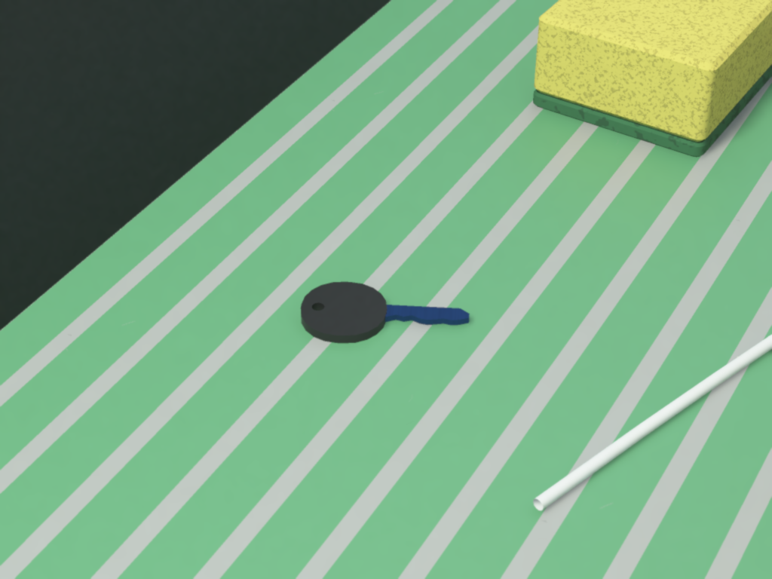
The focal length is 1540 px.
Estimate the distance from the camera to the key at (363, 313).
A: 29.8 centimetres
B: 48.4 centimetres
C: 78.5 centimetres

B: 48.4 centimetres

need distance point (453, 88) to the key at (363, 313)
A: 14.8 centimetres
B: 9.7 centimetres

A: 14.8 centimetres

Give the 3D distance separating point (702, 22) and point (310, 129).
A: 23.2 centimetres
B: 14.9 centimetres

B: 14.9 centimetres

Distance of point (453, 88) from camera < 82 centimetres?
A: No
B: Yes

B: Yes

